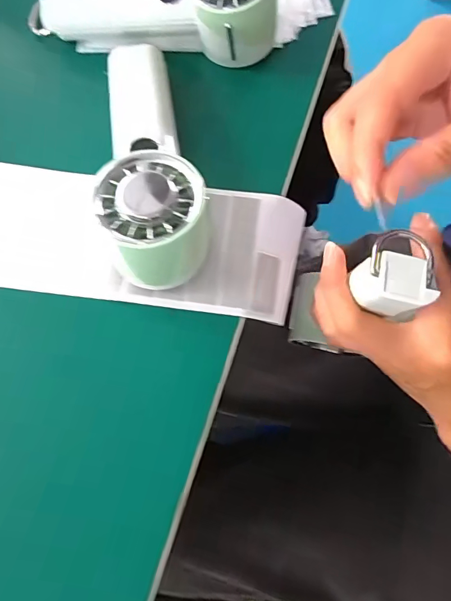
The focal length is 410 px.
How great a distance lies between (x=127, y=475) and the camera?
43.2 cm

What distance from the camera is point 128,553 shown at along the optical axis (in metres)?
0.43

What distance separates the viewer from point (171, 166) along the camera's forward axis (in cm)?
22.9

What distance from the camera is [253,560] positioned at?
1.313ft

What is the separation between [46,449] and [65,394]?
6.7 centimetres

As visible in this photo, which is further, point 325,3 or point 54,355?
point 54,355

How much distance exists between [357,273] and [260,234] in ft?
0.23

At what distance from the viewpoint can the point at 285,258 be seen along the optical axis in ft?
0.94

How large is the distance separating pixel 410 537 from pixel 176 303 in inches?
12.16

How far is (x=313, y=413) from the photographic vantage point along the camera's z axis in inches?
16.89

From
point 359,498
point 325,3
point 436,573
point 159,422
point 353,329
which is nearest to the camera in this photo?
point 353,329

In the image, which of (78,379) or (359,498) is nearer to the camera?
(359,498)

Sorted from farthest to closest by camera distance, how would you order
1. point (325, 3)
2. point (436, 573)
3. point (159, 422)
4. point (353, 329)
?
point (159, 422) → point (436, 573) → point (325, 3) → point (353, 329)

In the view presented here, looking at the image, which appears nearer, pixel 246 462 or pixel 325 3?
pixel 325 3

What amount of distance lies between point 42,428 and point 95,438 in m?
0.06

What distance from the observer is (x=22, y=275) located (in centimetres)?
26.6

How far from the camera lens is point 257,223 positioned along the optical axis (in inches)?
11.07

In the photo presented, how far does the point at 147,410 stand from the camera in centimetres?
48.8

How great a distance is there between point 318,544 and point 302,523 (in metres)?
0.02

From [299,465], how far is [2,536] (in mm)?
283

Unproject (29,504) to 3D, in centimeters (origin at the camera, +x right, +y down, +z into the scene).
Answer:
(-18.3, 18.7, 39.5)

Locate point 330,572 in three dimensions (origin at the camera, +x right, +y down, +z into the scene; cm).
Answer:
(9.0, 23.4, 38.9)

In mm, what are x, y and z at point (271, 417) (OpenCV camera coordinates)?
(44, 111, 416)
